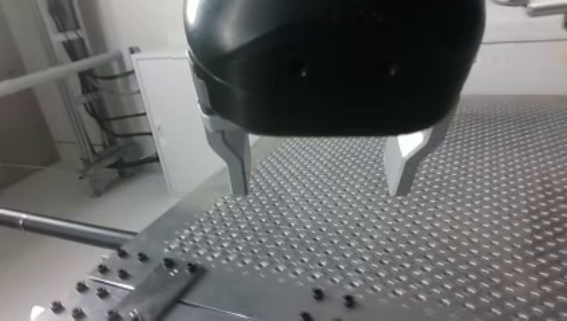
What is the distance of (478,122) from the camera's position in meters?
0.730

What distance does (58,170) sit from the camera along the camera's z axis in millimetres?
2590

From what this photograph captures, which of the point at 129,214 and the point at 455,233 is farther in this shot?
the point at 129,214

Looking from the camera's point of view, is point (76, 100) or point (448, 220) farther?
point (76, 100)

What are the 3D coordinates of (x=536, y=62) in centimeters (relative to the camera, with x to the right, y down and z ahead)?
(71.4, -31.9, 117.0)

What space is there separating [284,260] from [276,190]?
159mm

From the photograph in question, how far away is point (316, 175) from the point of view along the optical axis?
60.6 cm

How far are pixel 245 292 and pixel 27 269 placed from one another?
66.17 inches

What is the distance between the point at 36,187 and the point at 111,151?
55.6 cm

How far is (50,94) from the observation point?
243.7cm

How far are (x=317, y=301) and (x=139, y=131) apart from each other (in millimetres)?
2124

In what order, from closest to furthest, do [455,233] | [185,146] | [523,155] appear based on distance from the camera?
[455,233] → [523,155] → [185,146]

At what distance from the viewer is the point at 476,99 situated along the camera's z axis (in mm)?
845

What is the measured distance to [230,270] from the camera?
425mm

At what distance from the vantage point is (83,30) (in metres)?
2.078

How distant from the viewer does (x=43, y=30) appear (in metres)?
1.901

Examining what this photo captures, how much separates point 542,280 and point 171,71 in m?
1.689

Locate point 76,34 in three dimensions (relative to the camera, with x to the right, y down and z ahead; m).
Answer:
(-1.060, -0.698, 2.048)

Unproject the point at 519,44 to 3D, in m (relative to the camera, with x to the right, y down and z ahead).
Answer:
(0.671, -0.373, 1.183)

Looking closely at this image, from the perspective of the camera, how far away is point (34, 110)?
2497mm

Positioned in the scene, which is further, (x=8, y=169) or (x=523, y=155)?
(x=8, y=169)

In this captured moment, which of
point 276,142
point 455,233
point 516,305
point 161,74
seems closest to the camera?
point 516,305

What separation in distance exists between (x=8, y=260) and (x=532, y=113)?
200.8 centimetres
